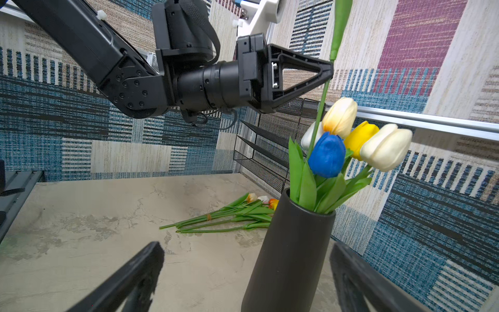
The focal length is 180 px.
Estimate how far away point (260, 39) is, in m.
0.181
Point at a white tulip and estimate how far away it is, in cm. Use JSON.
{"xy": [383, 151], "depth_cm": 16.4}
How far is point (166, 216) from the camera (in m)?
0.477
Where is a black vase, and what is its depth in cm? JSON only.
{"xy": [281, 288], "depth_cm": 22.5}
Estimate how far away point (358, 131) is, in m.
0.216
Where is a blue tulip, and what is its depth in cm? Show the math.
Location: (326, 159)
Edges: (320, 175), (337, 135)
Size in pixels = √((337 - 320)² + (175 - 135)²) = 43 px
Actual size ≈ 4.2 cm
Depth = focal length × actual size / size in pixels = 180 × 4.2 / 43 = 17.6 cm
